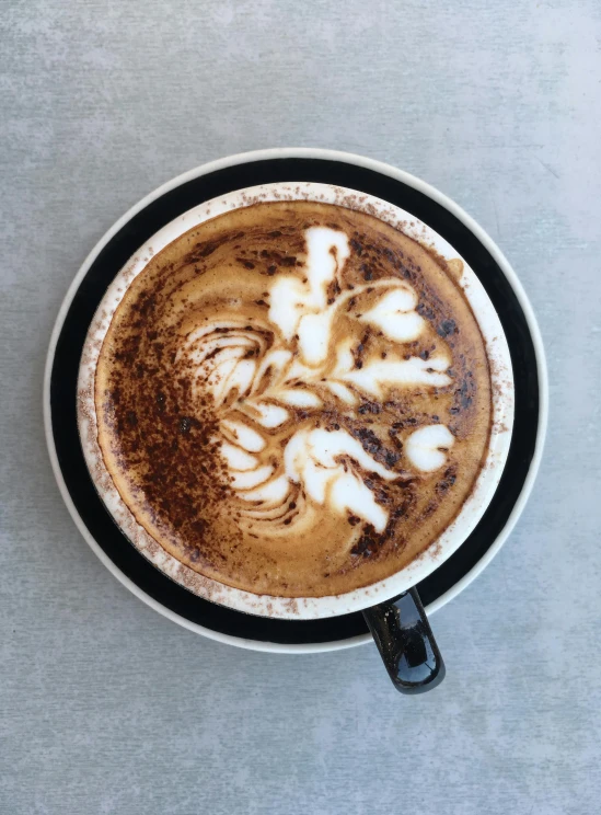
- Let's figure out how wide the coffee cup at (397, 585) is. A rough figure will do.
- 111 millimetres, roughly.
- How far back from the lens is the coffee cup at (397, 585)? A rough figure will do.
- Somewhere near 259 millimetres.
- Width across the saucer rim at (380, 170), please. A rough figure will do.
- I'd estimate 142 millimetres.
